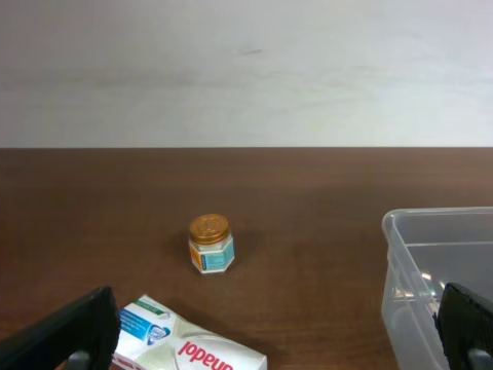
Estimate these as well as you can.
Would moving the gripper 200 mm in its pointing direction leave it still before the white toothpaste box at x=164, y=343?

No

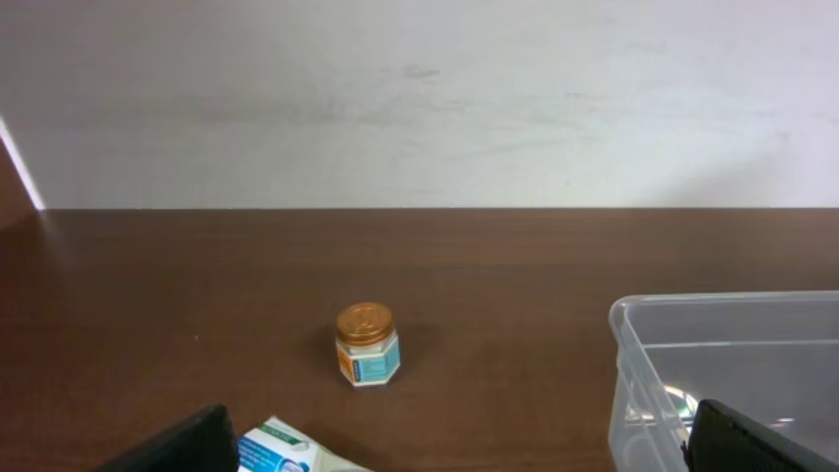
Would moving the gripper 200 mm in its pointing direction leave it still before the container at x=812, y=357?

No

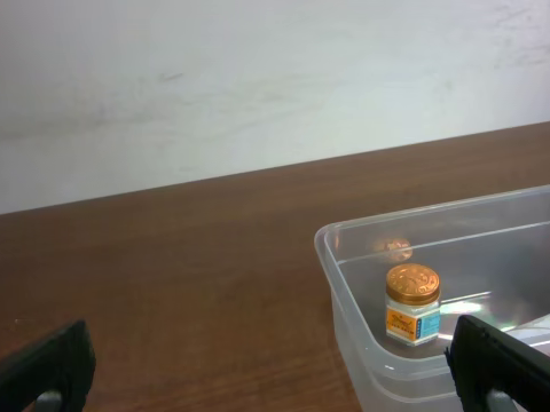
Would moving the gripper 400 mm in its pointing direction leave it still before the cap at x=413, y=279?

No

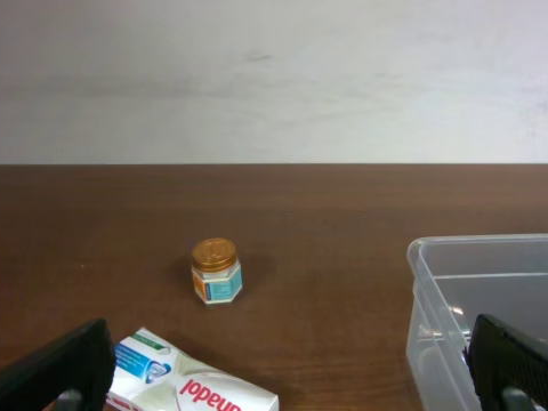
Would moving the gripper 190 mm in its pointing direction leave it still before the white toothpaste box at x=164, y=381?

No

